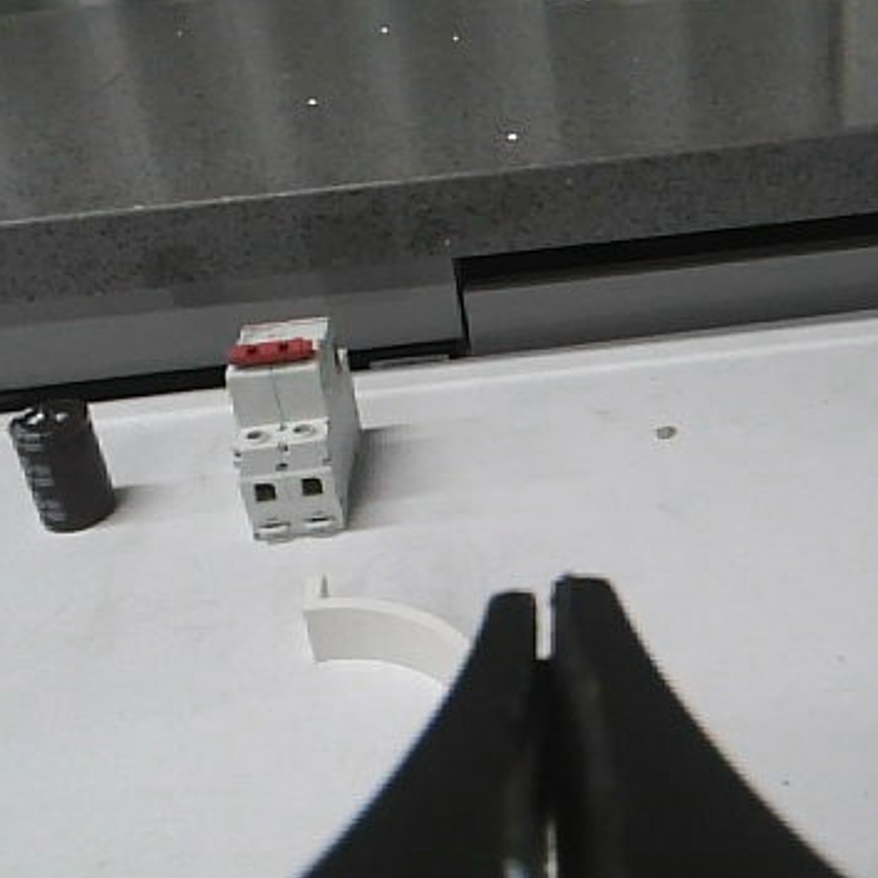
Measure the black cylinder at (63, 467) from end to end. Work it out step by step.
Actual size ≈ 5.4 cm
Opposite edges: (42, 402), (83, 529)
Size in the image = √((83 − 42)² + (529 − 402)²) = 133 px
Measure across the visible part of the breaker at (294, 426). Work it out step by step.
Actual size ≈ 8.1 cm
Opposite edges: (285, 323), (305, 533)
Size in the image = √((305 − 285)² + (533 − 323)²) = 211 px
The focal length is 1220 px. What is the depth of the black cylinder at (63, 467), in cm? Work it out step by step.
Distance = focal length × actual size / size in the image = 1220 × 5.4 / 133 = 49.5 cm
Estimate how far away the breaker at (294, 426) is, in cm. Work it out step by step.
Distance = focal length × actual size / size in the image = 1220 × 8.1 / 211 = 46.8 cm
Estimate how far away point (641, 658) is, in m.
0.095
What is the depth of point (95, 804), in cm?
35.9
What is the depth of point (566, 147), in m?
0.561
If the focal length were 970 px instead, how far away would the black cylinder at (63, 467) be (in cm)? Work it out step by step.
Distance = focal length × actual size / size in the image = 970 × 5.4 / 133 = 39.4 cm
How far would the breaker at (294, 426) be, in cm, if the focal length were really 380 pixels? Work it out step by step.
Distance = focal length × actual size / size in the image = 380 × 8.1 / 211 = 14.6 cm
